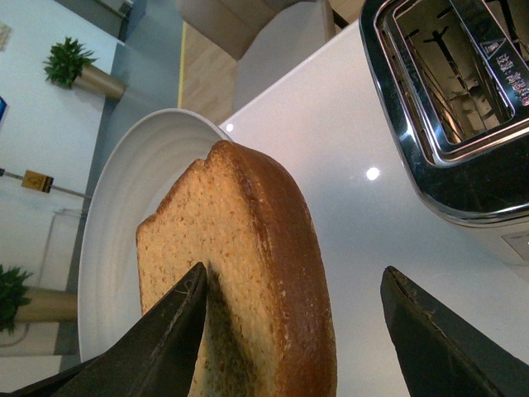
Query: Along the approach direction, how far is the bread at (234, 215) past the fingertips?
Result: 0.2 in
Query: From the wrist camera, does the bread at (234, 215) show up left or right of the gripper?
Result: left
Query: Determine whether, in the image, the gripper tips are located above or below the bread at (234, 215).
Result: below
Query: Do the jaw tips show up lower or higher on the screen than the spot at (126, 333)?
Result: higher
